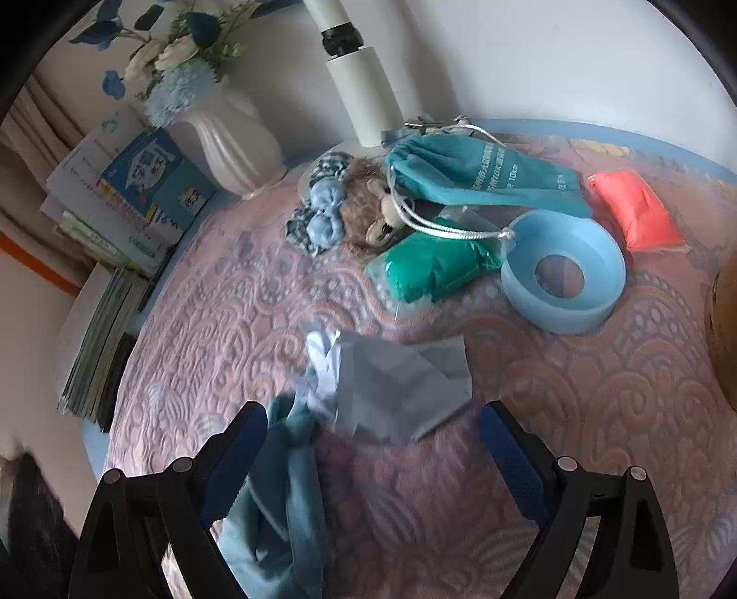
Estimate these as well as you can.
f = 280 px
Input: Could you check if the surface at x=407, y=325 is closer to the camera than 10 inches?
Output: yes
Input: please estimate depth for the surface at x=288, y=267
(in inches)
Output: approximately 8.3 inches
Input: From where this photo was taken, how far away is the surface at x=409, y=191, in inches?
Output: approximately 5.9 inches
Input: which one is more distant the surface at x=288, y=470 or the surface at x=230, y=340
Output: the surface at x=230, y=340
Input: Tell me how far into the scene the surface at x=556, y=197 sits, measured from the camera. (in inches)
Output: approximately 4.4 inches
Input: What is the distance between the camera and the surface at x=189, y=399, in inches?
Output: approximately 7.4 inches
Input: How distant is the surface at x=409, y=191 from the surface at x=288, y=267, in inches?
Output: approximately 4.3 inches
